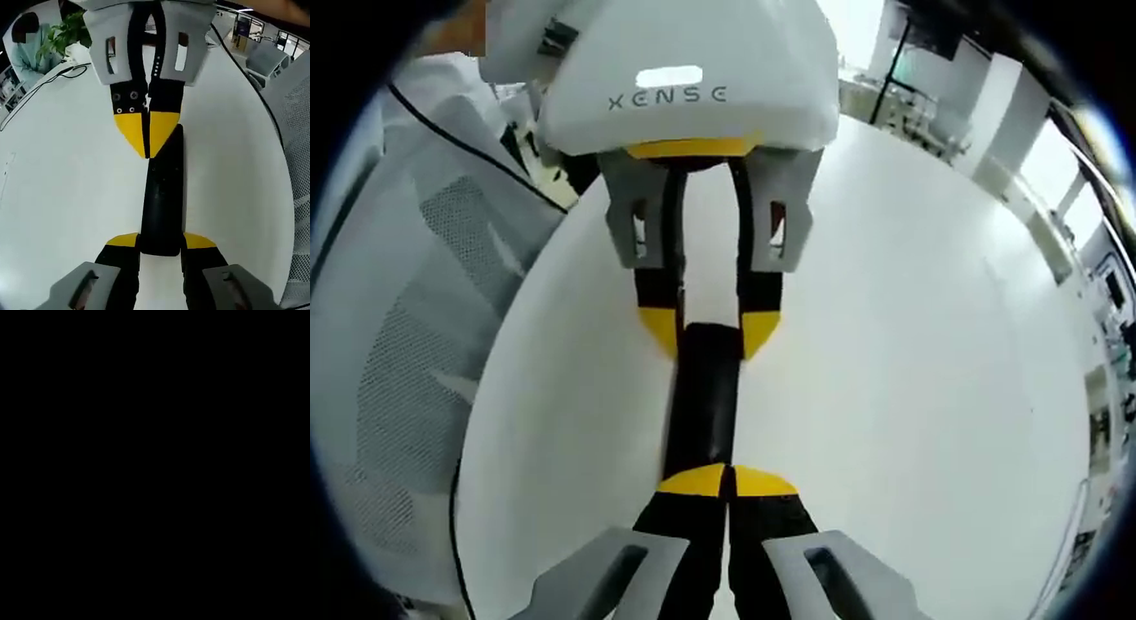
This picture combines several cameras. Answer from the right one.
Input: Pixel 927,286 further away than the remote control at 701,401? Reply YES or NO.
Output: YES
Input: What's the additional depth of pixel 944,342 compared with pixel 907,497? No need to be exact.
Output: That's about 6 cm.
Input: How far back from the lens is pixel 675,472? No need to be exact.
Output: 14 cm.
